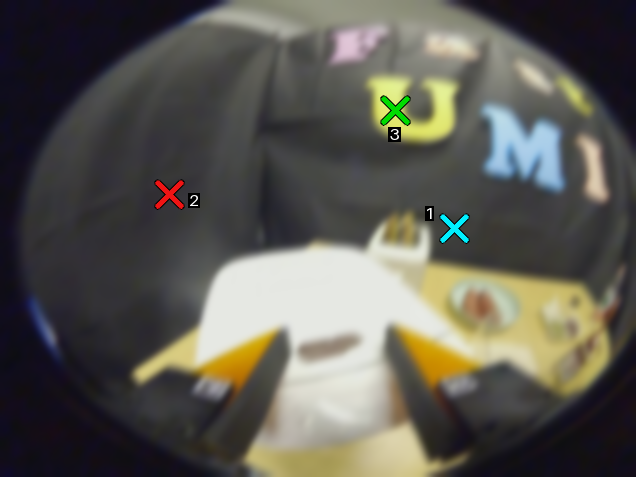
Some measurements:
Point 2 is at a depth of 62.0 centimeters.
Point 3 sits 63.2 centimeters from the camera.
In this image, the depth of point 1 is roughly 67.5 centimeters.
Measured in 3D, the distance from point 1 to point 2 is 106.8 centimeters.
